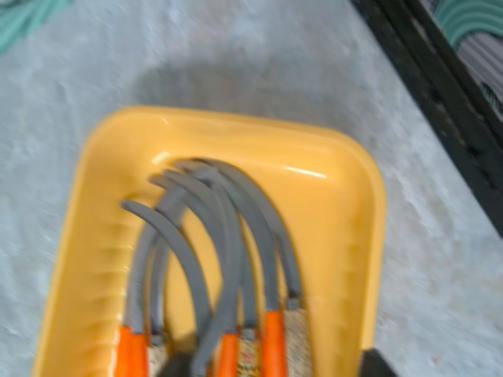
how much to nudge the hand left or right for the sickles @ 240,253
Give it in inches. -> left: 1.1 inches
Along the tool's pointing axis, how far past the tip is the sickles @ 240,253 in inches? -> around 6.5 inches
